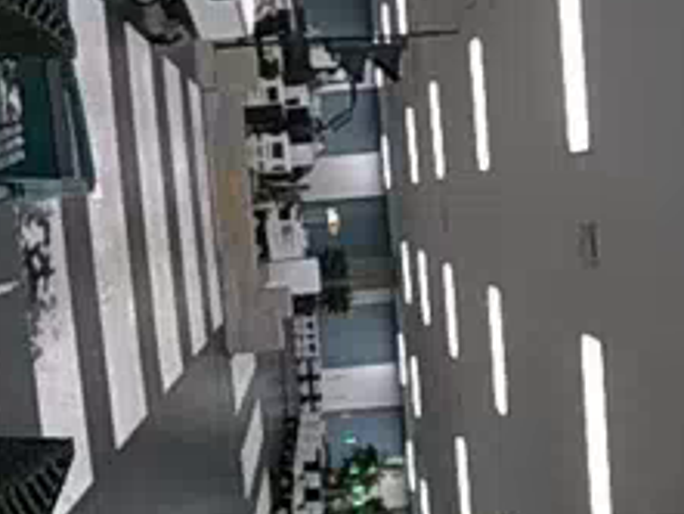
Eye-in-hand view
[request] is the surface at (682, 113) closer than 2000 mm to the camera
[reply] no
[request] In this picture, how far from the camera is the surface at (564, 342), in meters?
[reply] 4.753 m
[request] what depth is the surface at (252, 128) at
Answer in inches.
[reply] 359.2 in
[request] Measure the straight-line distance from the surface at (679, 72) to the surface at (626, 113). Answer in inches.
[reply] 21.5 in
